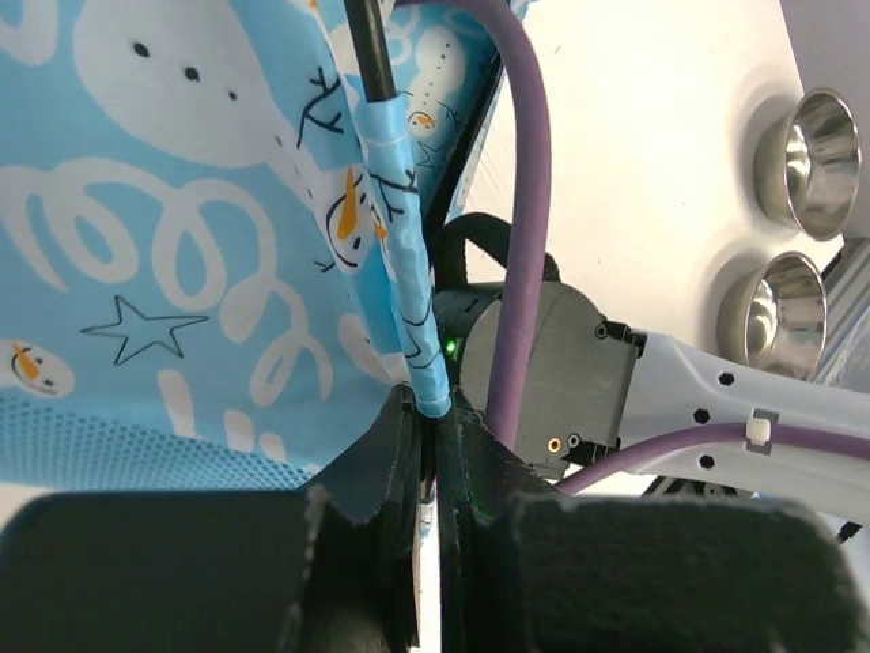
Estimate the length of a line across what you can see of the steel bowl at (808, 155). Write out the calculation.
True span ≈ 12.5 cm
Opposite edges: (786, 225), (837, 93)
Apparent span = sqrt((837 - 786)^2 + (225 - 93)^2) = 142 px
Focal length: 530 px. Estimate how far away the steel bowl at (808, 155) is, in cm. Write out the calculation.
Depth = focal length * true span / apparent span = 530 * 12.5 / 142 = 46.7 cm
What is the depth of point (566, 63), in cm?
37.3
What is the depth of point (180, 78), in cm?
14.3
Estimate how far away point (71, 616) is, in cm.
3.0
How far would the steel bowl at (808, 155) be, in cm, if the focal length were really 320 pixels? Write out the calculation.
Depth = focal length * true span / apparent span = 320 * 12.5 / 142 = 28.2 cm
